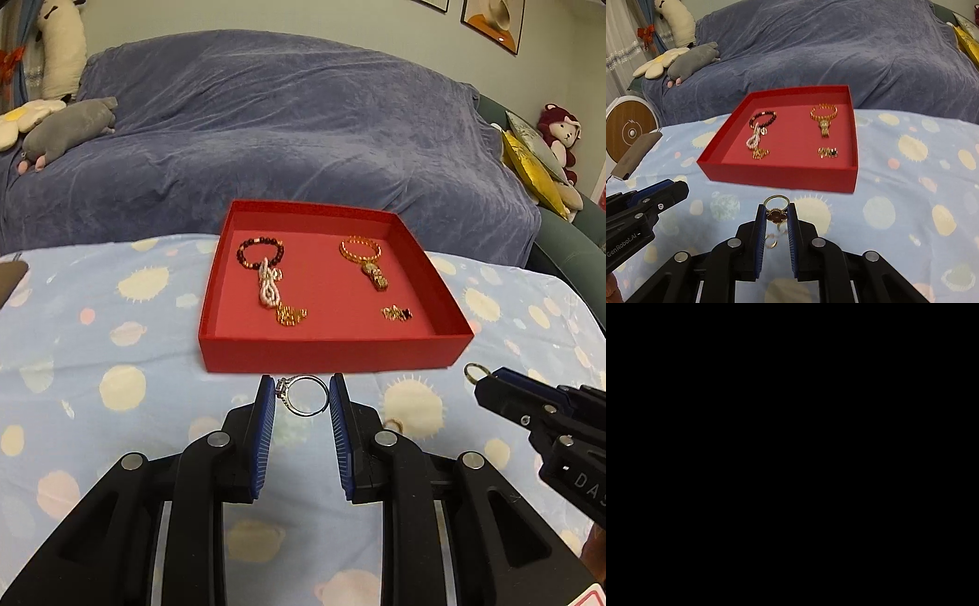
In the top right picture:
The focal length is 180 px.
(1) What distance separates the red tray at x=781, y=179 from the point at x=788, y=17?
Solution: 114.1 centimetres
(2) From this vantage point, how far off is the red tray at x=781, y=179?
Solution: 23.1 centimetres
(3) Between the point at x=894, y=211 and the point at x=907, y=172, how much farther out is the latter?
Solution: 3.4 centimetres
